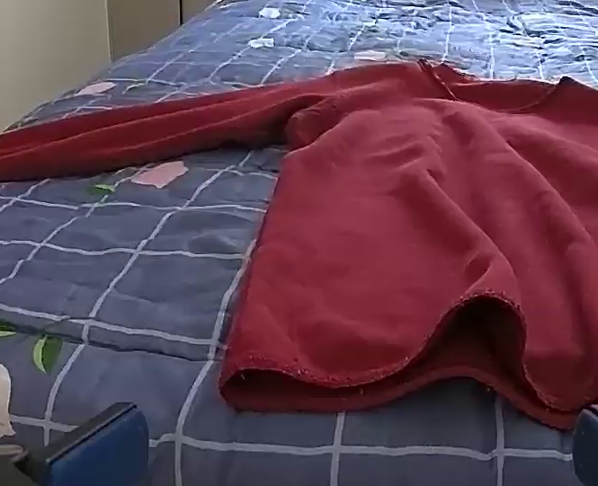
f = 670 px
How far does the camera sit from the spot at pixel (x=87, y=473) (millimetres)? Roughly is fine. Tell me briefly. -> The depth of the spot at pixel (x=87, y=473) is 111 mm.
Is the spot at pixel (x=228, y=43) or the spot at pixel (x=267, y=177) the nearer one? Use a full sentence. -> Out of the spot at pixel (x=228, y=43) and the spot at pixel (x=267, y=177), closest to the camera is the spot at pixel (x=267, y=177).
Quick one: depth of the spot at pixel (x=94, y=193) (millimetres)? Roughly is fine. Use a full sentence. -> Along the camera's viewing axis, the spot at pixel (x=94, y=193) is 469 mm out.
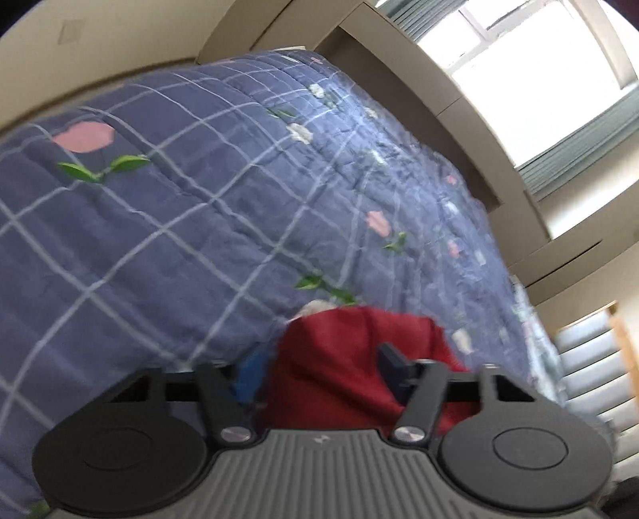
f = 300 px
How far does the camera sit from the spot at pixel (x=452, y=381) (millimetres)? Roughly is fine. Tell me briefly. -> The depth of the spot at pixel (x=452, y=381) is 88 mm.
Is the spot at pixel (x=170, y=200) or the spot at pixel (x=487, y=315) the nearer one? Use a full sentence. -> Out of the spot at pixel (x=170, y=200) and the spot at pixel (x=487, y=315), closest to the camera is the spot at pixel (x=170, y=200).
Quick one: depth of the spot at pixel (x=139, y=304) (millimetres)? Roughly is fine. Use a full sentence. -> Along the camera's viewing axis, the spot at pixel (x=139, y=304) is 130 mm out.
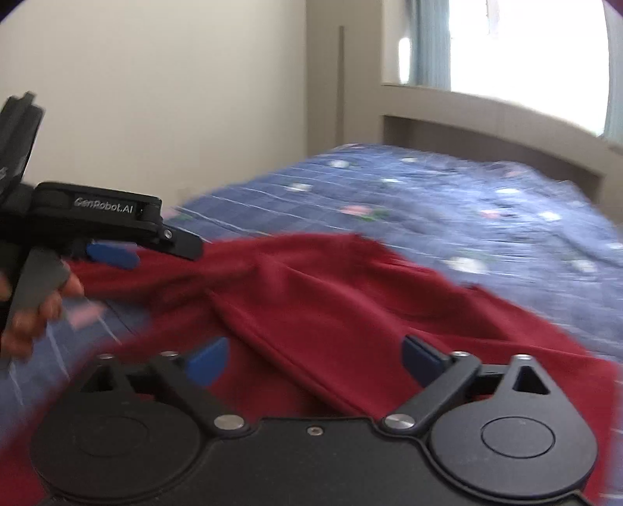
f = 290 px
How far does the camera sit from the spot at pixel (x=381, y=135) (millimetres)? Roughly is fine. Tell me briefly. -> The depth of the spot at pixel (x=381, y=135) is 1578 mm.
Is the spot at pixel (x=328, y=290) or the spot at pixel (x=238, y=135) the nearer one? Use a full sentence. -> Out of the spot at pixel (x=328, y=290) and the spot at pixel (x=238, y=135), closest to the camera is the spot at pixel (x=328, y=290).
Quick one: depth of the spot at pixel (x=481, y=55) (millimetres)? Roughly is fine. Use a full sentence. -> Along the camera's viewing axis, the spot at pixel (x=481, y=55) is 1356 mm out.
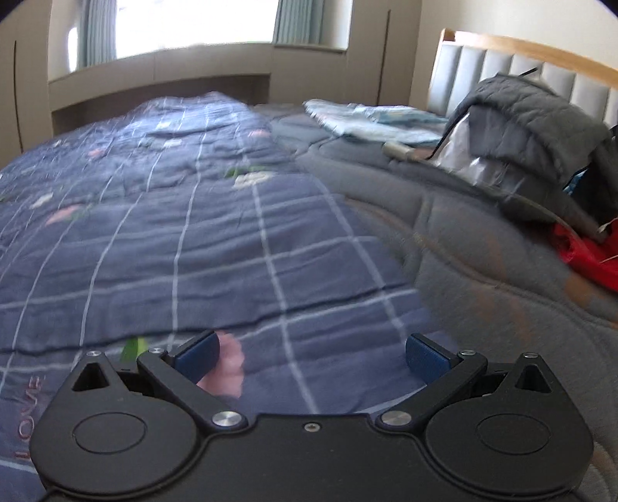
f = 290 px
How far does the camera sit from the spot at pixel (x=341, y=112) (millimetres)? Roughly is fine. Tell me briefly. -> The depth of the spot at pixel (x=341, y=112) is 873 mm.
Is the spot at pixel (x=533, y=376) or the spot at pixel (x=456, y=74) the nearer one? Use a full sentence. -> Out of the spot at pixel (x=533, y=376) and the spot at pixel (x=456, y=74), closest to the camera is the spot at pixel (x=533, y=376).
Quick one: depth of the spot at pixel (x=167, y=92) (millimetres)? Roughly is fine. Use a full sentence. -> Along the camera's viewing axis, the spot at pixel (x=167, y=92) is 1313 mm out.
